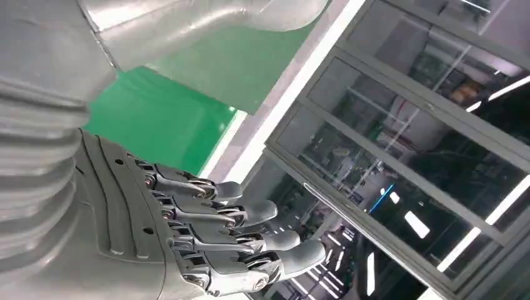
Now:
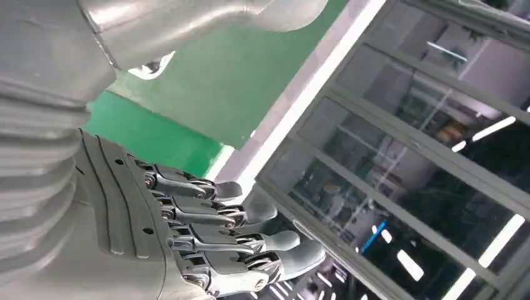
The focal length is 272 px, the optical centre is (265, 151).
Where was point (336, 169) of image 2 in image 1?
[346, 132]
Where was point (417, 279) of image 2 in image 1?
[422, 237]
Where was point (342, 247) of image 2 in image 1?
[351, 207]
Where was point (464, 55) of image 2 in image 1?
[487, 6]
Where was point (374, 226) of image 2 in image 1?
[382, 188]
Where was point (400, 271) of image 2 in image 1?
[407, 230]
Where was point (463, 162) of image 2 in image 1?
[476, 123]
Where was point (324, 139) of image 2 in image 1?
[334, 101]
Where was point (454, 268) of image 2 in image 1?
[460, 227]
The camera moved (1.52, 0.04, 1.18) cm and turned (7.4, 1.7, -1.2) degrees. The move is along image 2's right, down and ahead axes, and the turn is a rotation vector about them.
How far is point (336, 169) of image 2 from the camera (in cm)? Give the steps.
Match in image 1: (346, 132)
Lens distortion: small
Corrected for the turn = (346, 132) rotated by (-7.4, -1.7, 1.2) degrees = (337, 169)
Parallax in x = 337 - 336 = 1 px, too small to triangulate
Depth: about 255.7 cm
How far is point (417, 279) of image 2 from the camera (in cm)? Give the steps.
Match in image 1: (422, 237)
Lens distortion: small
Corrected for the turn = (422, 237) rotated by (-7.4, -1.7, 1.2) degrees = (417, 279)
Parallax in x = 417 - 417 = 0 px, too small to triangulate
Depth: about 219.5 cm
